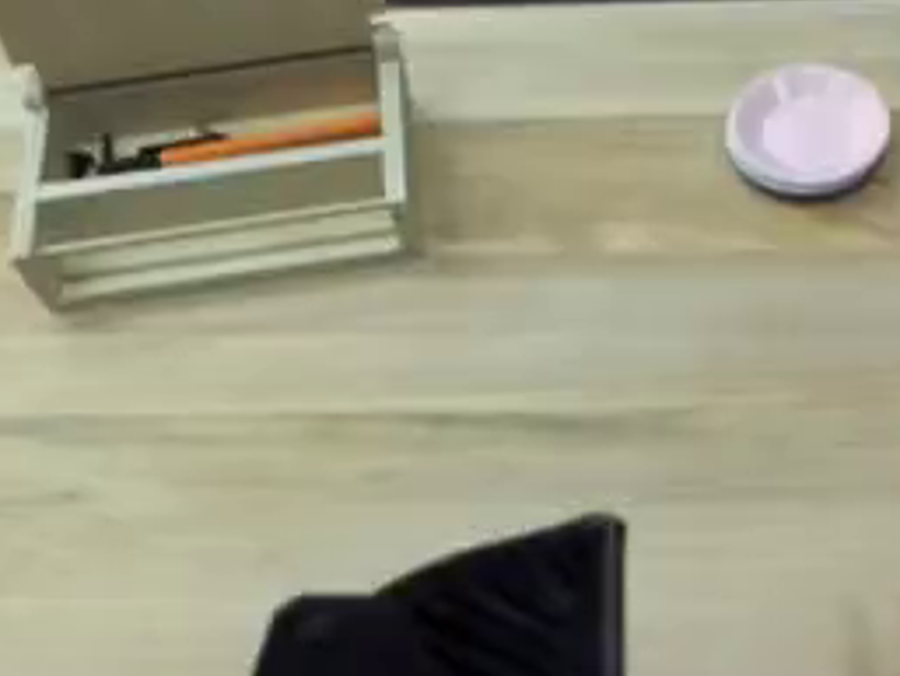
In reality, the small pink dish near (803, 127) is 8 centimeters wide.
